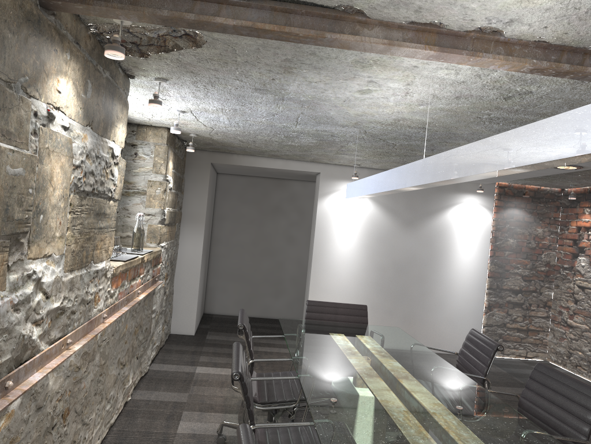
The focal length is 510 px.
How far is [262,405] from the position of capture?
2804mm

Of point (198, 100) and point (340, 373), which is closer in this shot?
point (340, 373)

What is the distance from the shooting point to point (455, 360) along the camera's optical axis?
5.95m

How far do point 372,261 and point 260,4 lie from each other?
468 cm

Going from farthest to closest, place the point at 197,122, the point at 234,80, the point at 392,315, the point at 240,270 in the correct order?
the point at 240,270, the point at 392,315, the point at 197,122, the point at 234,80

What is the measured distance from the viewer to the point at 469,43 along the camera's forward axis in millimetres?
1854

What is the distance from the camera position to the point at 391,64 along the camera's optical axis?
88.9 inches

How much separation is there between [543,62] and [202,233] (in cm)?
461

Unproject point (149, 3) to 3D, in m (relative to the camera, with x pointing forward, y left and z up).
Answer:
(1.74, 0.50, 0.74)

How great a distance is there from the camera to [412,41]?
1.83m

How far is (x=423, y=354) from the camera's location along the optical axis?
10.0 feet

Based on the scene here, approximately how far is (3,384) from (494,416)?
1.81 meters

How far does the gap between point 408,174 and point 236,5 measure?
1.08m

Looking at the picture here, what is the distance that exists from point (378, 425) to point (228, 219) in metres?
5.66

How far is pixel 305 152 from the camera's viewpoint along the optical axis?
17.4 feet

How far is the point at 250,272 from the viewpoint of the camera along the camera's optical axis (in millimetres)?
7366

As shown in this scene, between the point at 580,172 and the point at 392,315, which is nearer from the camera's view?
the point at 580,172

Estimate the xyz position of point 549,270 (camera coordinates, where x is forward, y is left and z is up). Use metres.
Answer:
(5.03, -2.50, -0.48)

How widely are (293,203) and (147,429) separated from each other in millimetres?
4527

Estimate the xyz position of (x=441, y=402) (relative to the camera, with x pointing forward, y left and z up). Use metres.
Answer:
(2.20, -0.63, -0.77)

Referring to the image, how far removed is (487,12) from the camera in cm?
165

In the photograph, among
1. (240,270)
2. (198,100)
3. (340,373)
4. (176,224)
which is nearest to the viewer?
(340,373)

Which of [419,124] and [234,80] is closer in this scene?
[234,80]
